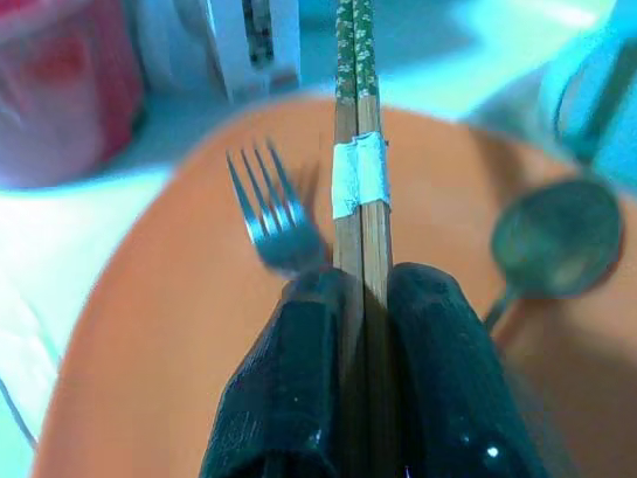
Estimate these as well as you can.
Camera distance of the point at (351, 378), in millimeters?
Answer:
79 millimeters
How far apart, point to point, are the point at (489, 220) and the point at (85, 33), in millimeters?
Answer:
180 millimeters
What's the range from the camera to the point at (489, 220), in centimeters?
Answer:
18.4 centimeters
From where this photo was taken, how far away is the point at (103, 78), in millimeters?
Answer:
214 millimeters
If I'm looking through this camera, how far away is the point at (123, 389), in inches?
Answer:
5.8 inches
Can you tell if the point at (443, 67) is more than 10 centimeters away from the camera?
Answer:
yes
